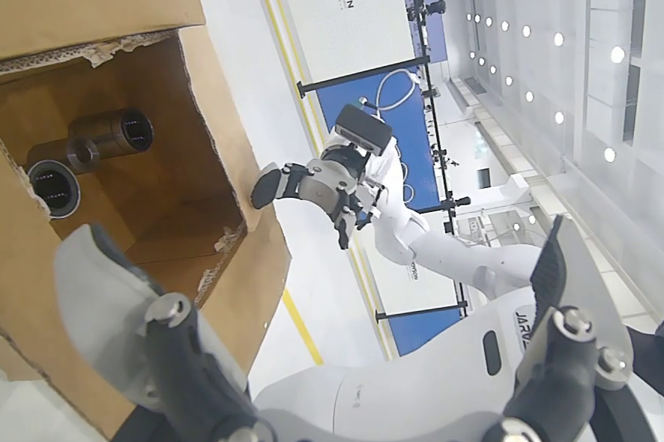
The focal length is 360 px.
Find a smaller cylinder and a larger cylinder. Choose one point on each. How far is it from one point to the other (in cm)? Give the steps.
Smaller cylinder: at (115, 132), depth ≈ 36.6 cm
Larger cylinder: at (52, 186), depth ≈ 28.8 cm
Gap in the image plane ≈ 6.1 cm
Depth gap = 36.6 − 28.8 = 7.8 cm
Total distance = √(gap in the image plane² + depth gap²) = √(6.1² + 7.8²) = 9.9 cm
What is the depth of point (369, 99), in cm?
317.3
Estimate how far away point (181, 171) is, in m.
0.50
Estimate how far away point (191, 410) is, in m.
0.06
